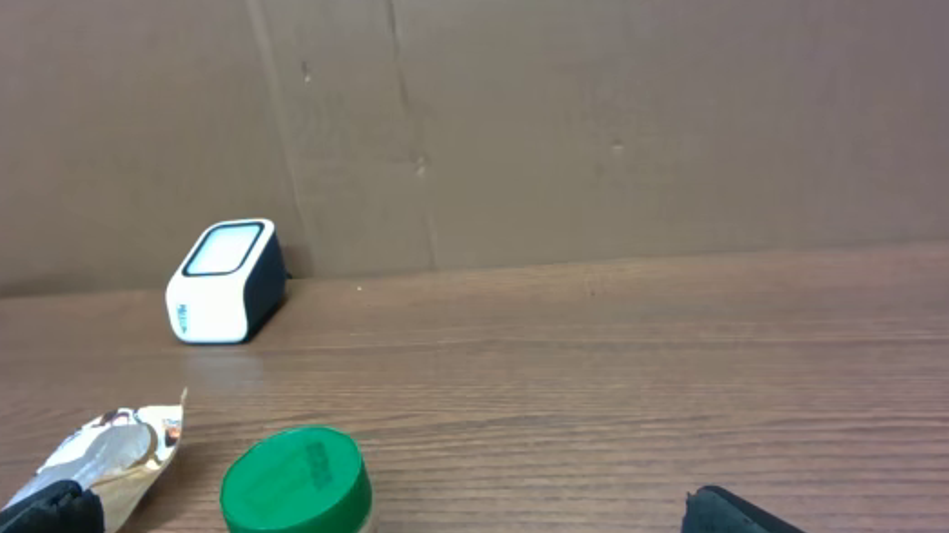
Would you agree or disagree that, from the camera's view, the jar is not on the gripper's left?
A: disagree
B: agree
A
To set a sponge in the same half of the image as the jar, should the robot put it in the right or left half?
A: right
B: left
B
